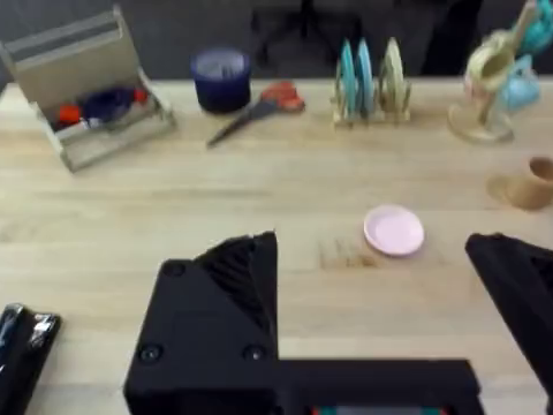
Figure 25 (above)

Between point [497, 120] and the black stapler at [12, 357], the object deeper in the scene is point [497, 120].
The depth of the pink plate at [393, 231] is 561 millimetres.
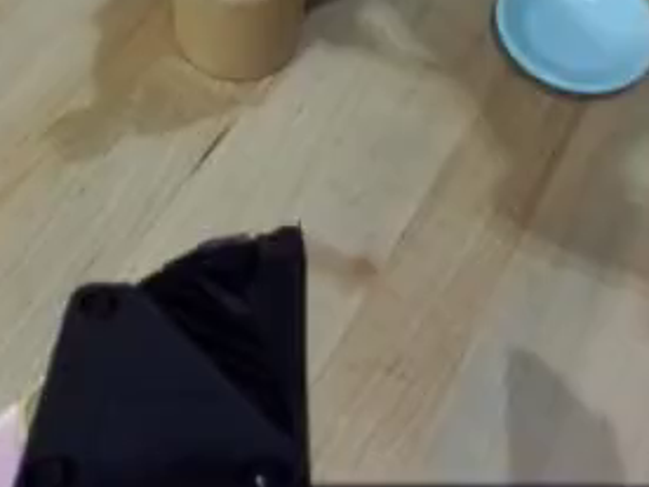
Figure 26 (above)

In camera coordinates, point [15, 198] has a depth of 352 millimetres.
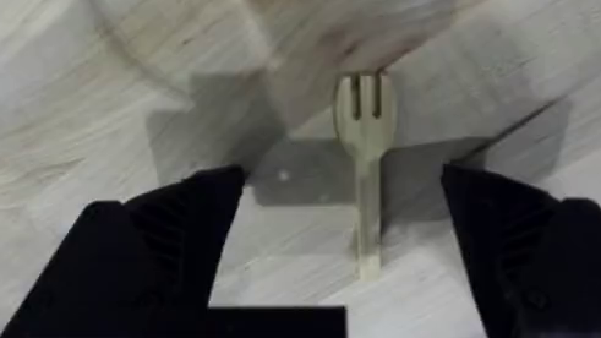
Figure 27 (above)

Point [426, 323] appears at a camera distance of 260 millimetres.
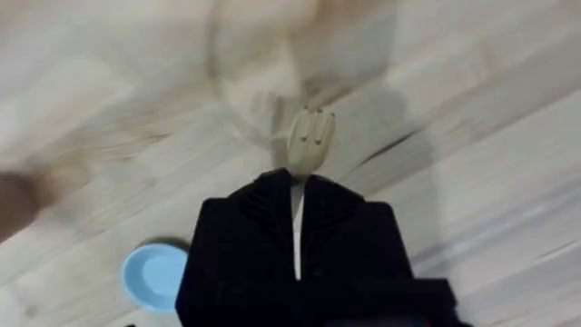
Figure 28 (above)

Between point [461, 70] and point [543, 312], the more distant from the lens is point [543, 312].
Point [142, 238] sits 320 millimetres from the camera.
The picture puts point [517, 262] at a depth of 324 millimetres.
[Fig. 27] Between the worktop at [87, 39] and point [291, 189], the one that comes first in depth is the worktop at [87, 39].
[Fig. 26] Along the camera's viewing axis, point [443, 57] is 405 millimetres out.
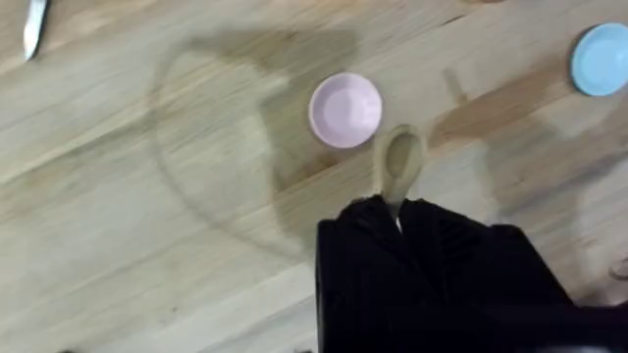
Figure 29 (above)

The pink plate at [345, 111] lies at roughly 392 millimetres from the camera.
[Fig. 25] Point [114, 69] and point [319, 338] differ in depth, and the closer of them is point [319, 338].
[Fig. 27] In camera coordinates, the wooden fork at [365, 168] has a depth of 201 millimetres.
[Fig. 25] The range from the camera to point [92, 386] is 448 millimetres.
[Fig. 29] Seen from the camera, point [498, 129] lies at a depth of 421 millimetres.
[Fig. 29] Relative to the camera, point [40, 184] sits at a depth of 378 millimetres.
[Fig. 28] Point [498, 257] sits 323 millimetres from the camera.
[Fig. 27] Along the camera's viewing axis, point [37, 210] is 224 millimetres out.
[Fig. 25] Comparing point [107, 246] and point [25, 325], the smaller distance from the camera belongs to point [25, 325].
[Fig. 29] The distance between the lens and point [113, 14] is 350 millimetres.
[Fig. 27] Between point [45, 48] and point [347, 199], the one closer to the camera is point [45, 48].
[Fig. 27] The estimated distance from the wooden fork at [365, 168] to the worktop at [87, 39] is 125 millimetres.
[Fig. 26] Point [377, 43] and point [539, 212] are 110 millimetres apart.
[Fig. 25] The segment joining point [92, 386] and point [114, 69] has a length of 481 millimetres.
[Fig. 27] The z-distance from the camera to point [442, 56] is 177 millimetres.
